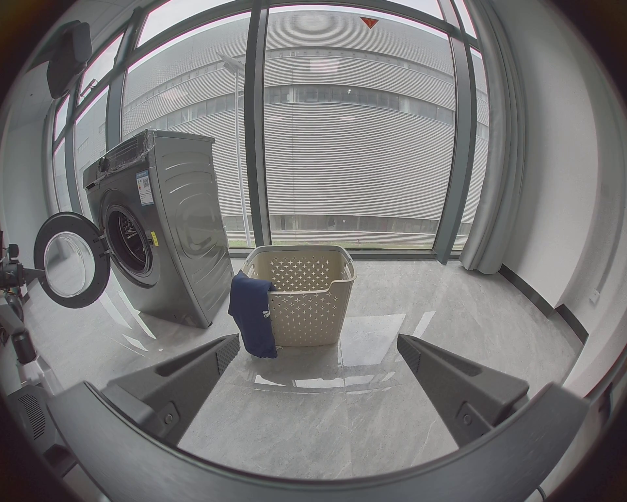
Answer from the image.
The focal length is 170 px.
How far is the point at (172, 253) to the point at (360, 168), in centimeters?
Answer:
117.2 centimeters
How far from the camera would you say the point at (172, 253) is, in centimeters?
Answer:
49.2 centimeters
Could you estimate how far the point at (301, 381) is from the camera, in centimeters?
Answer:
51.8 centimeters
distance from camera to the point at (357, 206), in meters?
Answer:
1.218 meters
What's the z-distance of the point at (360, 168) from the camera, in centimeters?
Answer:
109.4 centimeters
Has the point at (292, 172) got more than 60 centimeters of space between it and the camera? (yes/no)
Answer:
yes
